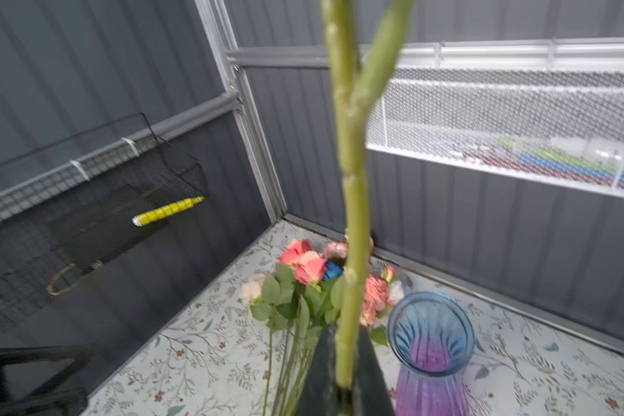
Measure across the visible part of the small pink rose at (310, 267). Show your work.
Real span ≈ 6.3 cm
Edge pixels: (298, 280), (320, 257)
Span in the image = √((320 − 298)² + (280 − 257)²) = 32 px
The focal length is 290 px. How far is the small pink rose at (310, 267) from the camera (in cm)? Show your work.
Depth = focal length × real span / span in the image = 290 × 6.3 / 32 = 57.1 cm
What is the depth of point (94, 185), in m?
0.553
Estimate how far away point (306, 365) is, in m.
0.551
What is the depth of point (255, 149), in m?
0.842
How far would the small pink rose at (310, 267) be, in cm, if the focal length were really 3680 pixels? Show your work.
Depth = focal length × real span / span in the image = 3680 × 6.3 / 32 = 724.5 cm
